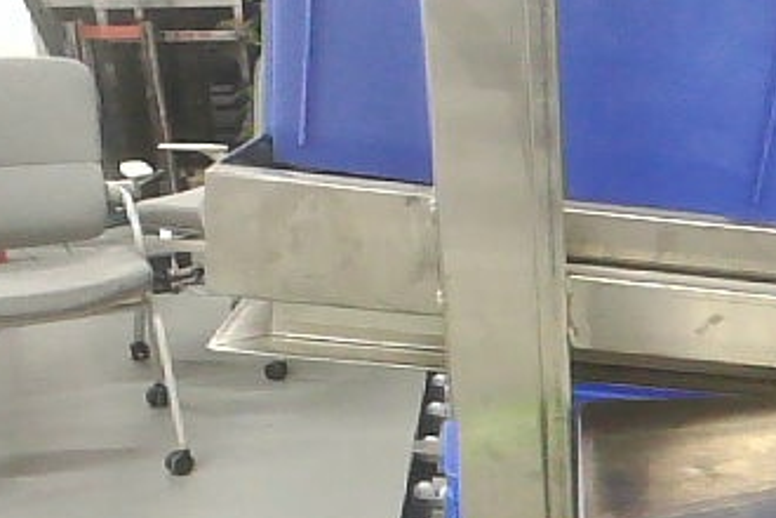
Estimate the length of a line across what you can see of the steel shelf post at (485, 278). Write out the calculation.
Real span ≈ 6.0 cm
Opposite edges: (440, 281), (565, 275)
Span in the image = √((565 - 440)² + (281 - 275)²) = 125 px
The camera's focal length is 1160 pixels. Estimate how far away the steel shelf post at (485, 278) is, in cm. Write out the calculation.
Distance = focal length × real span / span in the image = 1160 × 6.0 / 125 = 55.7 cm
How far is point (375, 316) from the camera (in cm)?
65.0
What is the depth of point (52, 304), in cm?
257.1
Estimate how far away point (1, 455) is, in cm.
280.6
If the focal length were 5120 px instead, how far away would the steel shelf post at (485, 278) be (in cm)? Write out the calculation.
Distance = focal length × real span / span in the image = 5120 × 6.0 / 125 = 245.8 cm
